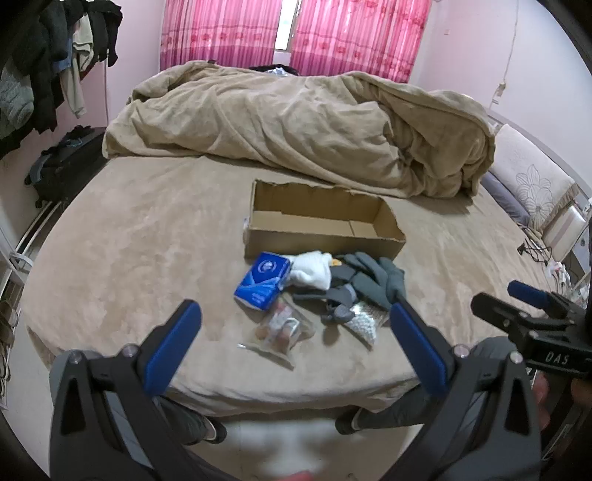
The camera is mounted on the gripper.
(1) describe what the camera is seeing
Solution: A bedroom seen through a wide-angle lens, with a cardboard box and a small pile of items on a bed, and gripper jaws with blue pads in the foreground.
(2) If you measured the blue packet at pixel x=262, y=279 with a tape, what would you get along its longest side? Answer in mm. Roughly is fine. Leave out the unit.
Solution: 76
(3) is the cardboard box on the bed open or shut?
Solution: The cardboard box is open.
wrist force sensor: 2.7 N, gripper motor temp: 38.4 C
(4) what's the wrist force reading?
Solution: The wrist force sensor reads 2.7 N.
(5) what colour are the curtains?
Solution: The curtains are pink.
